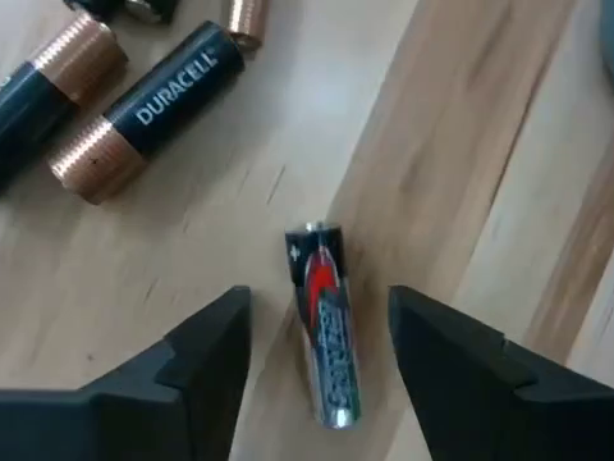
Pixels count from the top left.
**Question:** Camera distance of the slim battery, in cm? A rough figure will do.
**Answer:** 9

**Question:** Need to know how long the slim battery is before moving on. (in cm) A rough figure will do.
**Answer:** 4

